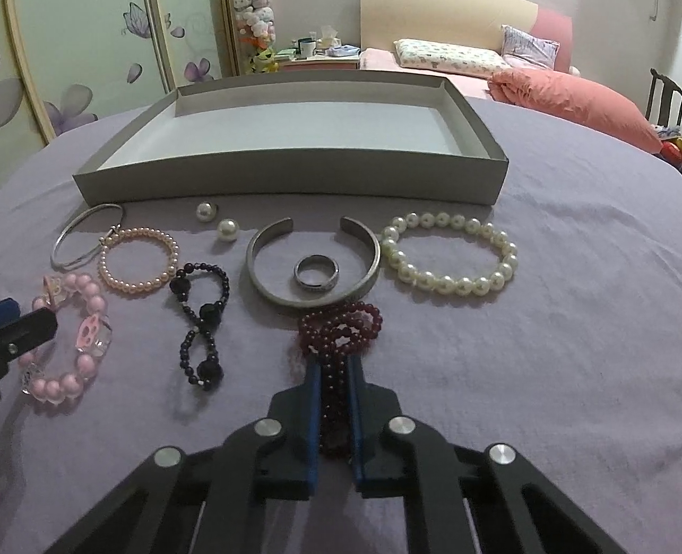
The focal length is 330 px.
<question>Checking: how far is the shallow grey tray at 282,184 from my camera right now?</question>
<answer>0.197 m</answer>
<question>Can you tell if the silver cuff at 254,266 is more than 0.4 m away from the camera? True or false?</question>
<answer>false</answer>
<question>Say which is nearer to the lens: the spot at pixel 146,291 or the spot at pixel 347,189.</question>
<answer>the spot at pixel 146,291</answer>
